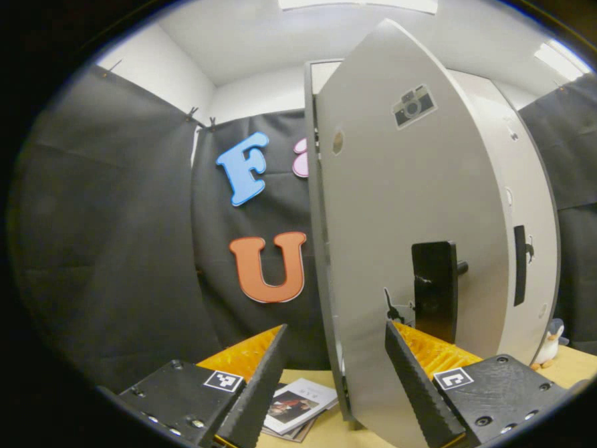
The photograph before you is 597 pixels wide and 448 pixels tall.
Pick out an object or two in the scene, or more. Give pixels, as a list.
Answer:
- door handle [434, 288]

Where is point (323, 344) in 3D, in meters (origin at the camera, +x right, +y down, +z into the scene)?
(0.083, 0.585, 0.777)

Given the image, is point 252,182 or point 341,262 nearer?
point 341,262

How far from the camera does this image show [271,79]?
3.985ft

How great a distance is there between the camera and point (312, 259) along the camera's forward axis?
824 millimetres

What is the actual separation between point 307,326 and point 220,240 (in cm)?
54.4

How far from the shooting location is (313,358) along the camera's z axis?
30.59 inches

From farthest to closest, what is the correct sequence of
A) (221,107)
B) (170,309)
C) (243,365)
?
(221,107) → (170,309) → (243,365)

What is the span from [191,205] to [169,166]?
0.223m

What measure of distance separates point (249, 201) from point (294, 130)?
41.2cm

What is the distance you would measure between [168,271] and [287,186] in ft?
1.987

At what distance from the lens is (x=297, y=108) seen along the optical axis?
872mm

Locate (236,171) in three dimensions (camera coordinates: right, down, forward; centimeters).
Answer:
(-28.2, -26.0, 89.5)

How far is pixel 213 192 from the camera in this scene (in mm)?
887

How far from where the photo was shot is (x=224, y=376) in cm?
6.6

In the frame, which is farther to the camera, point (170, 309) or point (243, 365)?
point (170, 309)

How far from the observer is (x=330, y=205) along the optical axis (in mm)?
307

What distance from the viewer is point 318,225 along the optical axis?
31.0cm
